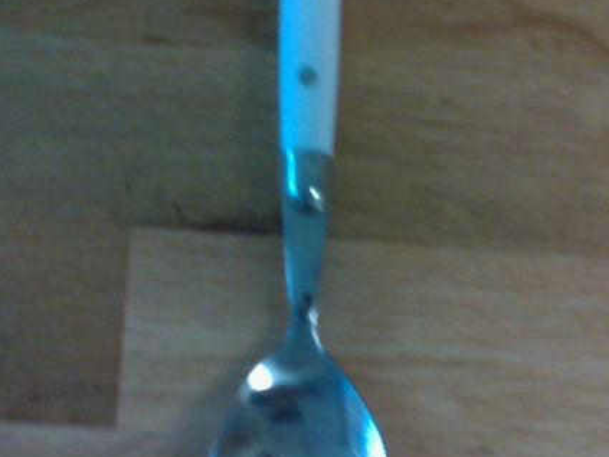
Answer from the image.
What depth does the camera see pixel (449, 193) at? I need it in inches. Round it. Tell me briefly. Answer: Relative to the camera, pixel (449, 193) sits at a depth of 9 in.
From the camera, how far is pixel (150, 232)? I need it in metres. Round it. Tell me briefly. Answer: The z-distance from the camera to pixel (150, 232) is 0.23 m.
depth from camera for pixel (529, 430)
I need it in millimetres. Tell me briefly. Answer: The depth of pixel (529, 430) is 216 mm.
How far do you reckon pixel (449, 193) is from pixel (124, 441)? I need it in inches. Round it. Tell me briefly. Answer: The segment joining pixel (449, 193) and pixel (124, 441) has a length of 4 in.
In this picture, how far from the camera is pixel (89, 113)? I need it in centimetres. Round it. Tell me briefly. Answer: Pixel (89, 113) lies at roughly 23 cm from the camera.
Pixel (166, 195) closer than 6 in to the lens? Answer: no
